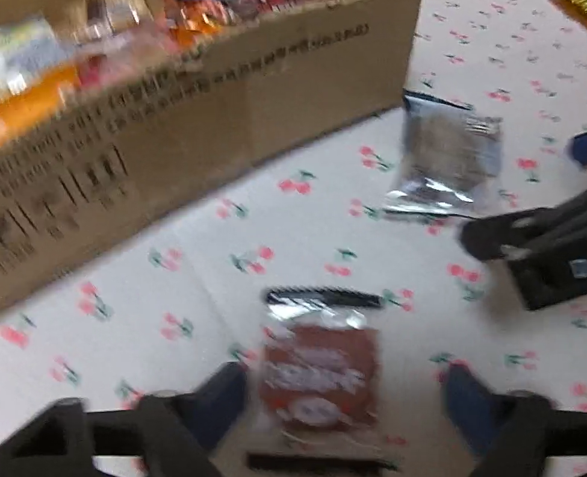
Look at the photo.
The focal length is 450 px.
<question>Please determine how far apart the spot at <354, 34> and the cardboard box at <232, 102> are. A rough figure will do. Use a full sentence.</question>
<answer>The cardboard box at <232, 102> lies at a distance from the spot at <354, 34> of about 6cm.</answer>
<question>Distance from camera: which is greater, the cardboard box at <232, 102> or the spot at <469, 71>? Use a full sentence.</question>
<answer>In this photo, of the cardboard box at <232, 102> and the spot at <469, 71>, the more distant one is the spot at <469, 71>.</answer>
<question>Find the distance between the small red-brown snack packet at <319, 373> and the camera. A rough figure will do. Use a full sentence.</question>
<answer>The estimated depth of the small red-brown snack packet at <319, 373> from the camera is 16cm.</answer>
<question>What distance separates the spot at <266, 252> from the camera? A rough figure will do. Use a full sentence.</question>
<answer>Relative to the camera, the spot at <266, 252> sits at a depth of 19cm.</answer>
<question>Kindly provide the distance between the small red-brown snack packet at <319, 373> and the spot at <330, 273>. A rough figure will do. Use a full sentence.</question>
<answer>The straight-line distance between the small red-brown snack packet at <319, 373> and the spot at <330, 273> is 4cm.</answer>
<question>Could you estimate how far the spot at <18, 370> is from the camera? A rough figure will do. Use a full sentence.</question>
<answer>The scene depth at the spot at <18, 370> is 16cm.</answer>
